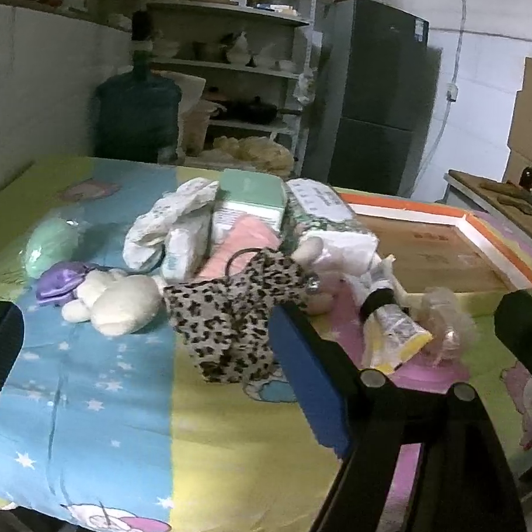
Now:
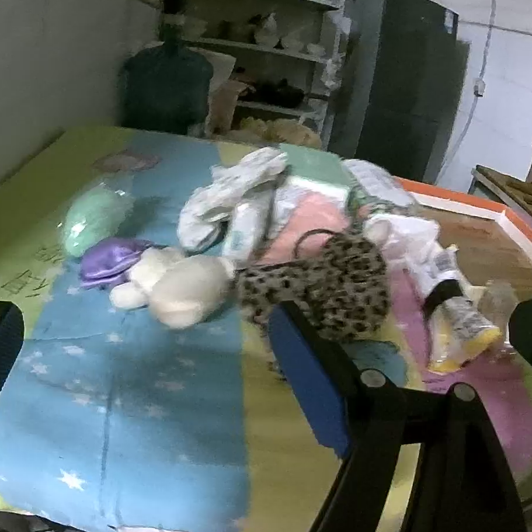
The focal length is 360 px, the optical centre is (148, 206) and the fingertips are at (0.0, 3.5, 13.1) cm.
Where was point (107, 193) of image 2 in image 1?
[60, 222]
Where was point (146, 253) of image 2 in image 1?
[90, 274]
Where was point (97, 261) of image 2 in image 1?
[49, 282]
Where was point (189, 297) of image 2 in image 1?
[121, 312]
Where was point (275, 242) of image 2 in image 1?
[210, 260]
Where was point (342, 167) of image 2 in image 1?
[283, 188]
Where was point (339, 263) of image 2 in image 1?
[259, 279]
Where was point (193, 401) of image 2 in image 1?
[127, 398]
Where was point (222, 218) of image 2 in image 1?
[158, 242]
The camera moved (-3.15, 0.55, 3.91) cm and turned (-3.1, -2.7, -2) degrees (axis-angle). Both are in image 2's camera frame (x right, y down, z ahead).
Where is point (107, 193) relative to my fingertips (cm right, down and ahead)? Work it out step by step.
Same point in image 1: (60, 222)
Lens distortion: too large to triangulate
Estimated depth ≈ 28.0 cm
Right of the camera = (x − centre x) × depth / focal length = (107 − 148) × 28.0 / 360 = -3.2 cm
Down from the camera = (y − centre y) × depth / focal length = (193 − 206) × 28.0 / 360 = -1.0 cm
From the fingertips = (right, down, depth) − fingertips = (-3.2, -1.0, 28.0) − (0.0, 3.5, 13.1) = (-3.2, -4.5, 14.9) cm
Would the fingertips close on that exact spot? no
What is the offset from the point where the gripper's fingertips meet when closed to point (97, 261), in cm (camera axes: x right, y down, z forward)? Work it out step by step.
Same point in image 1: (49, 282)
Lens distortion: too large to triangulate
Estimated depth ≈ 23.2 cm
Right of the camera = (x − centre x) × depth / focal length = (97 − 148) × 23.2 / 360 = -3.3 cm
Down from the camera = (y − centre y) × depth / focal length = (261 − 206) × 23.2 / 360 = 3.5 cm
From the fingertips = (right, down, depth) − fingertips = (-3.3, 3.5, 23.2) − (0.0, 3.5, 13.1) = (-3.3, 0.0, 10.1) cm
Would the fingertips close on that exact spot? no
